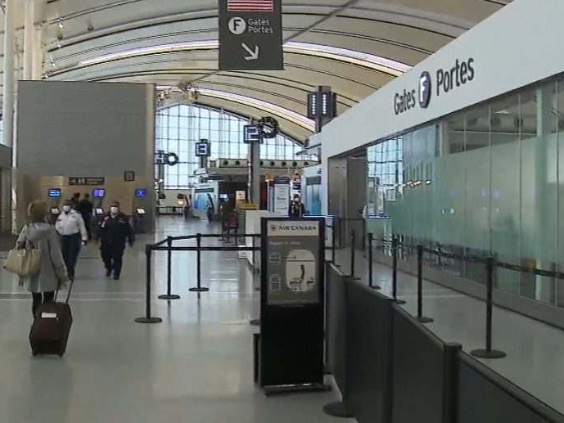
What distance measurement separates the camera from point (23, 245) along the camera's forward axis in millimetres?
7468

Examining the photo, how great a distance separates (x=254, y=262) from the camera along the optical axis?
14269 millimetres

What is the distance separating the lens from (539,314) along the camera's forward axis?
8.95 metres

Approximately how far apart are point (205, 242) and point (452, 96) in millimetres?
14521

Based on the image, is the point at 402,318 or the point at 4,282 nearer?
the point at 402,318

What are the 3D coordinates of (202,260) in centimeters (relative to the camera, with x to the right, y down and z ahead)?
(-204, 127, 1791)

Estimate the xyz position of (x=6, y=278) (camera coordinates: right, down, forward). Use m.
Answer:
(-5.29, 1.29, 13.52)

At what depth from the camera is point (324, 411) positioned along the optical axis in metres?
5.07

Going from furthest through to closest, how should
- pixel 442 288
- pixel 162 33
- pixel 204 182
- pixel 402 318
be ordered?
pixel 204 182 → pixel 162 33 → pixel 442 288 → pixel 402 318

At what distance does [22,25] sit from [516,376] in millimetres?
34763

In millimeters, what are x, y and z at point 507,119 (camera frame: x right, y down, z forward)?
(3440, -1414, 10396)

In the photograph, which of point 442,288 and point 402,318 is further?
point 442,288

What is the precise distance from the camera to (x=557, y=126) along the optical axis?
8962mm

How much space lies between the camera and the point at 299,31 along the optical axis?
4271 centimetres

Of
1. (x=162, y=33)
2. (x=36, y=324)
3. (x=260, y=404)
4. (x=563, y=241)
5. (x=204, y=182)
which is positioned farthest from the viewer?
(x=204, y=182)

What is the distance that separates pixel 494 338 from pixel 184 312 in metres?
4.14

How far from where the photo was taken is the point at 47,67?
47.6 m

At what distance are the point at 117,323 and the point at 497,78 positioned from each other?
250 inches

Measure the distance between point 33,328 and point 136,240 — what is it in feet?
64.8

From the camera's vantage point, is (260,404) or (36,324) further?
(36,324)

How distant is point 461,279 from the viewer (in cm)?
1181

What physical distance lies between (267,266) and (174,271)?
9.87 meters

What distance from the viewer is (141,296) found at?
36.4 ft
